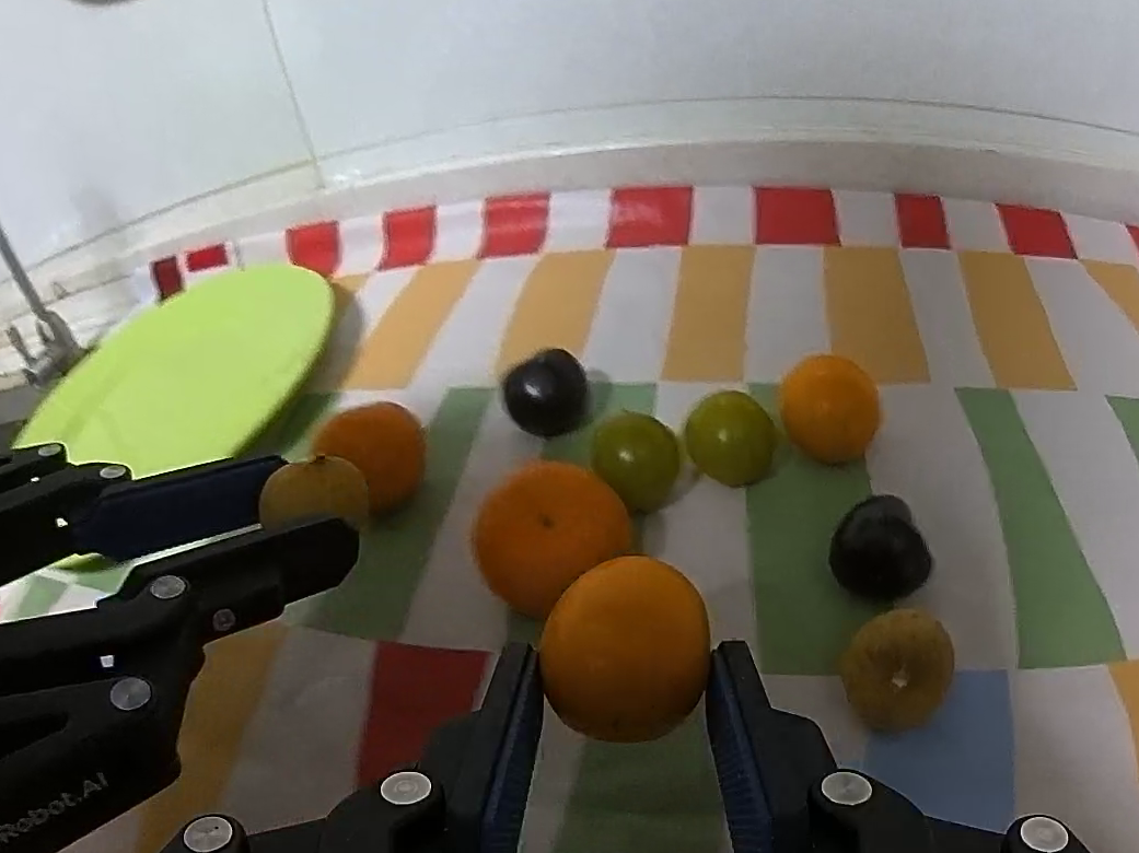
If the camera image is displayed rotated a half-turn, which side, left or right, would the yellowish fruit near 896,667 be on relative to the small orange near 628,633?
Left.
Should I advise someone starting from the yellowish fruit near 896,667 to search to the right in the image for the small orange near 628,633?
No.
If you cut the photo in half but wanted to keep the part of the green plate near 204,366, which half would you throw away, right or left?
Right.
